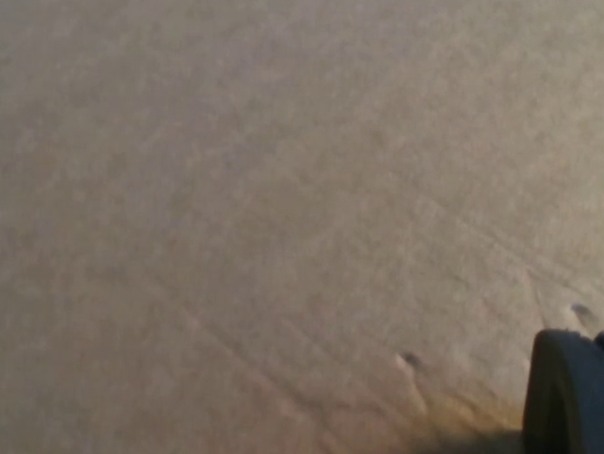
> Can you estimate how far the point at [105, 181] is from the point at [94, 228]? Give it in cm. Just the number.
1.3
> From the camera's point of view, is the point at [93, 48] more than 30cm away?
Nope
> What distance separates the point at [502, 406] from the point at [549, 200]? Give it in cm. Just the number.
5.4
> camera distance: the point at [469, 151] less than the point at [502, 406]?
Nope
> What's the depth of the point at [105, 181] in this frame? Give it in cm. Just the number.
15.1
